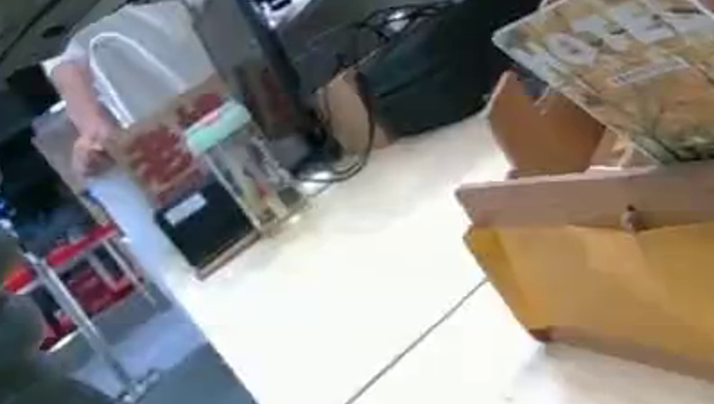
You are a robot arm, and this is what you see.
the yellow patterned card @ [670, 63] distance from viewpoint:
12.4 centimetres
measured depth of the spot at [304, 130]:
129.5 centimetres
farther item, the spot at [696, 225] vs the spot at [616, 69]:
The spot at [696, 225]
